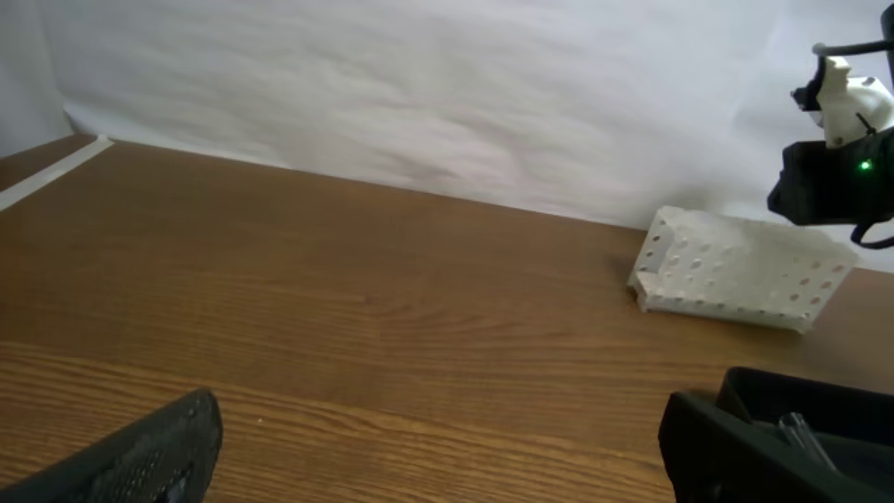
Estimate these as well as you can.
<question>To pick up the white perforated block, how wide is it across? No need to be exact.</question>
<answer>10 centimeters</answer>
<question>Give an estimate of the overall length of the white perforated block. No need to be exact.</question>
<answer>19 centimeters</answer>
